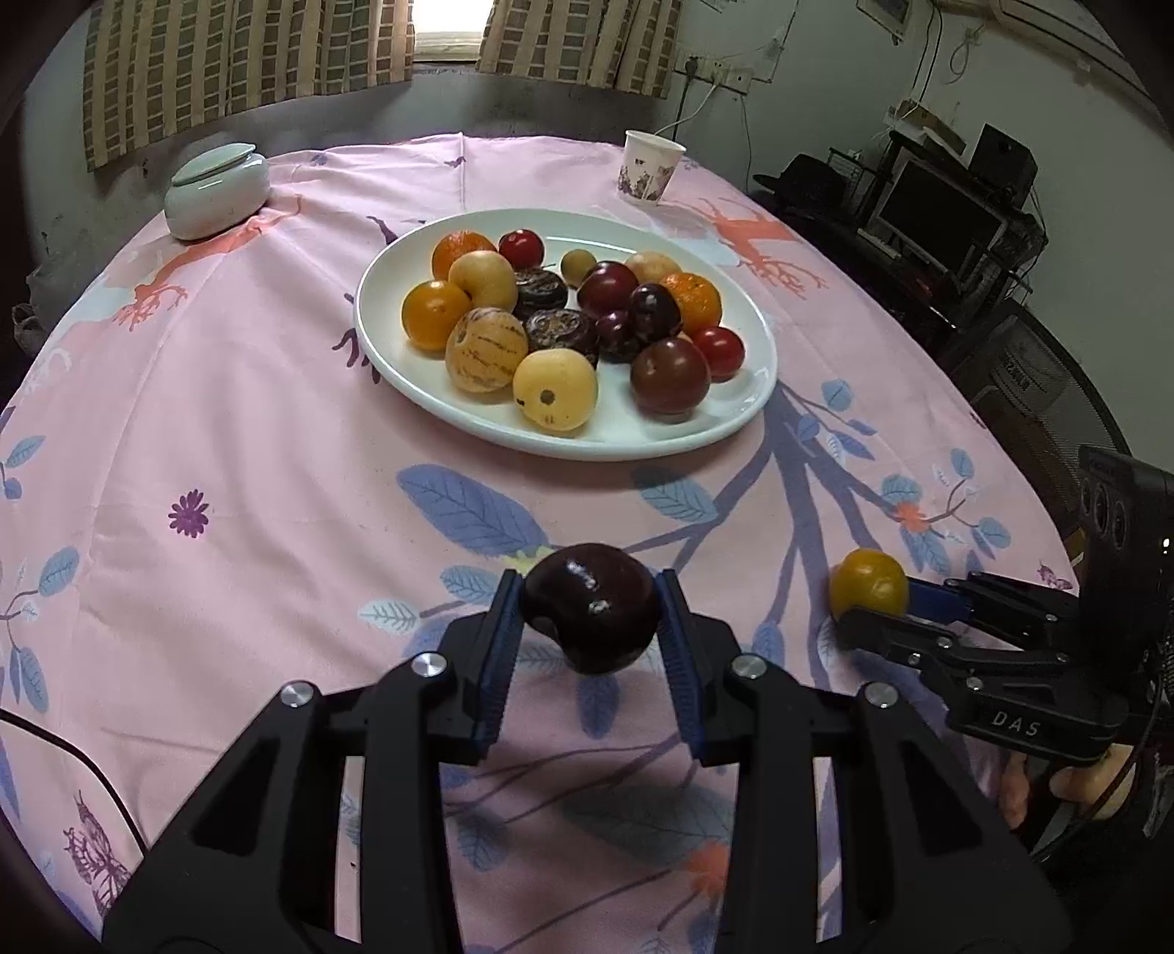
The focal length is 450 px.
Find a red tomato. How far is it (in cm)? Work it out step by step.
Pixel: (723, 349)
Opposite edges: (709, 327), (735, 373)
Span in pixels = √((735 − 709)² + (373 − 327)²) = 53 px
Physical span ≈ 3.0 cm
Distance = focal length × physical span / span in pixels = 450 × 3.0 / 53 = 25.5 cm
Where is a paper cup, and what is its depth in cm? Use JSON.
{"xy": [650, 157], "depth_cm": 40.9}
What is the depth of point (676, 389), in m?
0.21
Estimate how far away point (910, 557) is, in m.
0.21
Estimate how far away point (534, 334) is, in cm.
22.4
